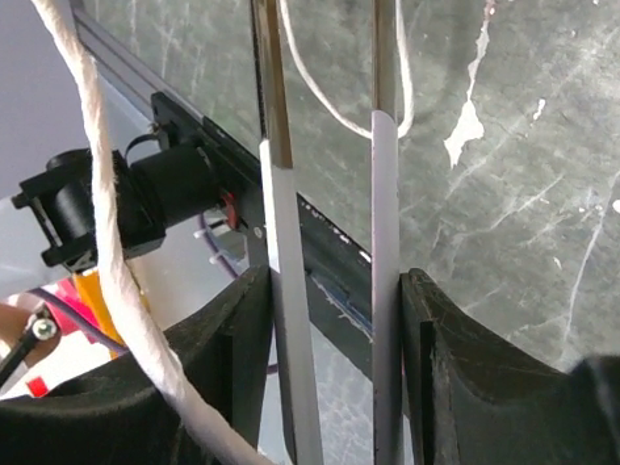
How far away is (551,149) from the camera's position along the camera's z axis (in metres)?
0.236

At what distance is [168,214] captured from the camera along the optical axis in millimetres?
479

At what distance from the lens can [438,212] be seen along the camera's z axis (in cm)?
31.1

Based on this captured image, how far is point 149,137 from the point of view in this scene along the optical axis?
569 mm

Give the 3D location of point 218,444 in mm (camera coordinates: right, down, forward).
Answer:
(-13, 31, 86)

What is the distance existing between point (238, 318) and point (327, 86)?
10.16 inches

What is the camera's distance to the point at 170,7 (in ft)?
1.533

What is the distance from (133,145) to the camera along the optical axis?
0.576 meters

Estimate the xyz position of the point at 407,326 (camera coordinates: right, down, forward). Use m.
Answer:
(0.019, 0.018, 0.109)

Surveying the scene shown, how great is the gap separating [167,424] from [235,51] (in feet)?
1.241

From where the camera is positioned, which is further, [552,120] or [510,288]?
[510,288]

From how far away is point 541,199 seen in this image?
25.1 centimetres

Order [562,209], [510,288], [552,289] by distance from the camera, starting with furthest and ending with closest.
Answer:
1. [510,288]
2. [552,289]
3. [562,209]

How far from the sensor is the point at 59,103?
71.3 cm

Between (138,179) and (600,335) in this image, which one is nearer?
(600,335)

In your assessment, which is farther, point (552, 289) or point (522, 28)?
point (552, 289)

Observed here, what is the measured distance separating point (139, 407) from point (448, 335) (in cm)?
5.0

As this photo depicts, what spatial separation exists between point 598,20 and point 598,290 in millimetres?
118

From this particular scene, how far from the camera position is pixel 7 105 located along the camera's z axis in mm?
674

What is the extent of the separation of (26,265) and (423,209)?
0.920 feet

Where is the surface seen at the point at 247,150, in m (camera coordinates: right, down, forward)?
(-0.050, -0.067, 0.465)

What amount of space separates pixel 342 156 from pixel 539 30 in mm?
165

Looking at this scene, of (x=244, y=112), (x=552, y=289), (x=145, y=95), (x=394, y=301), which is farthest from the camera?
(x=145, y=95)
